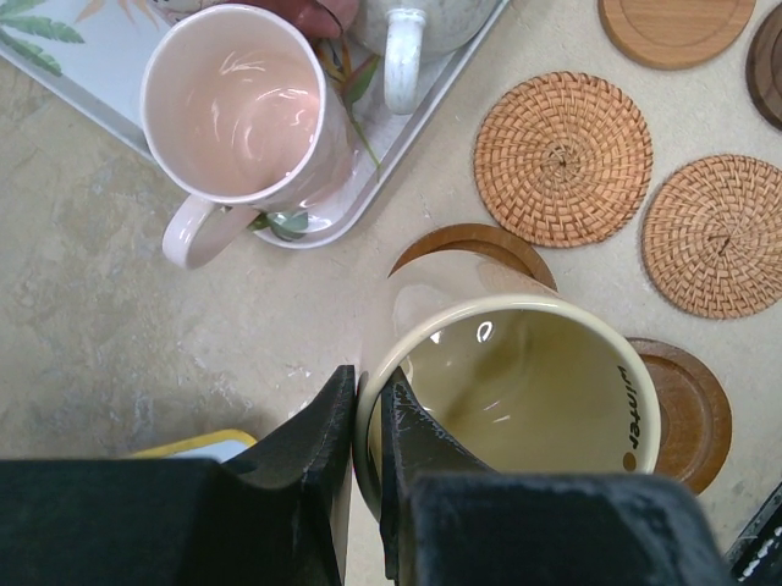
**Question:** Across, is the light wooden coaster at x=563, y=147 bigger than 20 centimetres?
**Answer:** No.

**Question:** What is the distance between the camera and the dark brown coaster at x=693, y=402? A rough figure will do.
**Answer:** Somewhere near 29 centimetres.

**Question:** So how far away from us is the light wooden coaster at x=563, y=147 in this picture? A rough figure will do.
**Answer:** It's 29 centimetres away.

